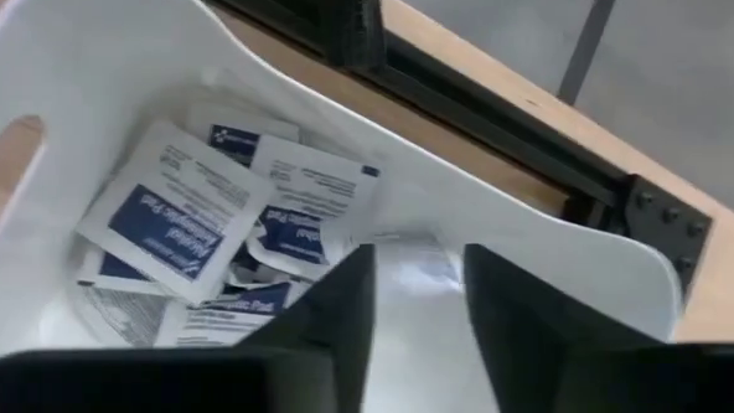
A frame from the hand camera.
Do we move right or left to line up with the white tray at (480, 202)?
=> Should be right.
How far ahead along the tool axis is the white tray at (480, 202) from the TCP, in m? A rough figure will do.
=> I'd say 0.04m.
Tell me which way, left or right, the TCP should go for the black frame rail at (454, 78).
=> From what I can see, right.
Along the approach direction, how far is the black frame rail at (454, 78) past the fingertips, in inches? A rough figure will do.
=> 3in forward.
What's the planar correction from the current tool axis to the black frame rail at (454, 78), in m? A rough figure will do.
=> Move the gripper 0.02m right and 0.04m up.
